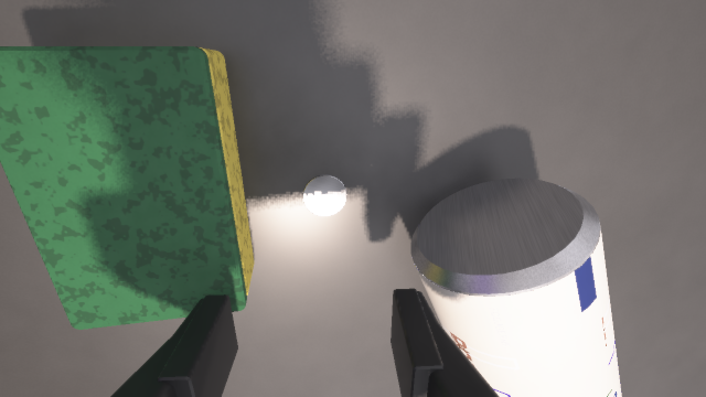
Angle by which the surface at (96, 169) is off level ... 0°
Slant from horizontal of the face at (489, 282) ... 53°
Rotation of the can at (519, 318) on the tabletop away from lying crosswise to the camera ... 66°
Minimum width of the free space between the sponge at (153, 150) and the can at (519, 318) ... 6.5 centimeters
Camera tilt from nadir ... 24°
